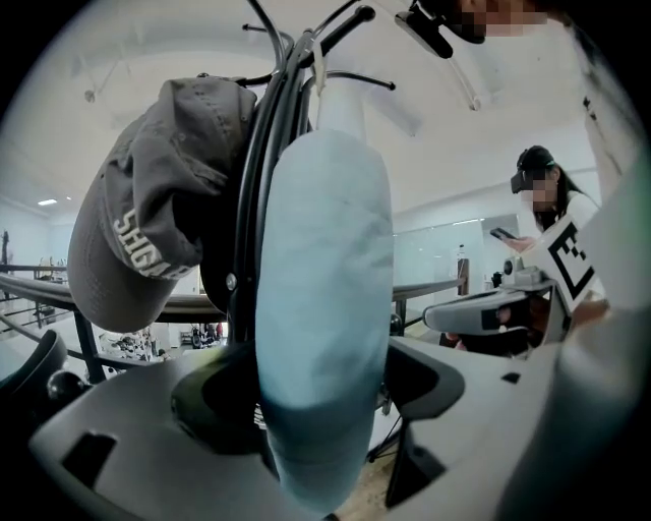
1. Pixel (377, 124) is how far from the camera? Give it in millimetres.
Approximately 2124 millimetres.
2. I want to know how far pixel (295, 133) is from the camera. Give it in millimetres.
Approximately 128 millimetres.
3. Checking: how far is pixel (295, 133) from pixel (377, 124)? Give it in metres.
Approximately 3.211 metres.
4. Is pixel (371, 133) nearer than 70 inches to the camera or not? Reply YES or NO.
NO.
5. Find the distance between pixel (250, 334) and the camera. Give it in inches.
Approximately 4.3 inches.
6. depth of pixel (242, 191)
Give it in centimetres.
Approximately 9.9 centimetres.
